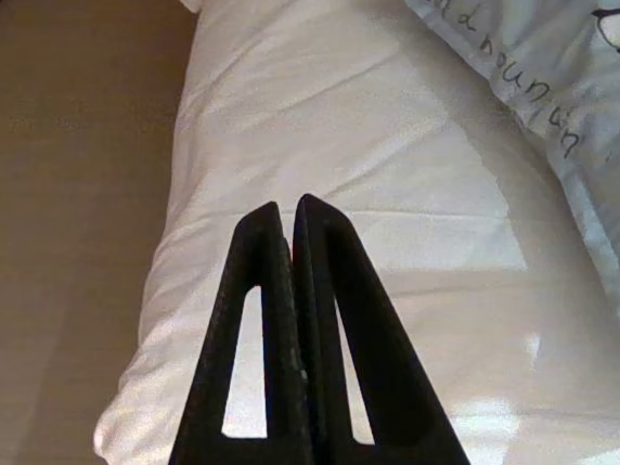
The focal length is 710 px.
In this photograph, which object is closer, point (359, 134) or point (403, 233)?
point (403, 233)

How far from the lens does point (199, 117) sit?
0.627 meters

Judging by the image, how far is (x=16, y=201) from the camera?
1.333 m

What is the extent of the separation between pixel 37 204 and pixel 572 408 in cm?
114.4

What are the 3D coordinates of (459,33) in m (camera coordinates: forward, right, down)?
(0.595, 0.119, -0.162)

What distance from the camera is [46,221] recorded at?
50.95 inches

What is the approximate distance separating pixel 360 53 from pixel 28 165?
96.2 cm

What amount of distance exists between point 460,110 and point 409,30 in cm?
14.0

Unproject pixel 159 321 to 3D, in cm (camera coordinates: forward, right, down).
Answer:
(46.3, -10.2, 6.0)

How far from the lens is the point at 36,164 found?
4.617ft

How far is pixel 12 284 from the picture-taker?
1.184 metres

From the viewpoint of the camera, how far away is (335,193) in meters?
0.531

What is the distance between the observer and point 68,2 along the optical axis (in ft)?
6.149

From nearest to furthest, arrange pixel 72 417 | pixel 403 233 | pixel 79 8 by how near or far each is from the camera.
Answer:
pixel 403 233 → pixel 72 417 → pixel 79 8

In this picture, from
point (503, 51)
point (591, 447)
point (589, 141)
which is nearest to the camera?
point (591, 447)

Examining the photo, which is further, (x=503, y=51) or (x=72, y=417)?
(x=72, y=417)

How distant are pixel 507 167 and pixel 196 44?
14.91 inches

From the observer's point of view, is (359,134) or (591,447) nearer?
(591,447)

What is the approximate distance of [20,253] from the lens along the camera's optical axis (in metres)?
1.238

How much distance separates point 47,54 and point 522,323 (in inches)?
60.95

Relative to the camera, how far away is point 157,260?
0.518 meters

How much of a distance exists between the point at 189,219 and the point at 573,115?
270 millimetres

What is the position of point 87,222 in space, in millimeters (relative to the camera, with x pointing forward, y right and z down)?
(1300, -425, -18)
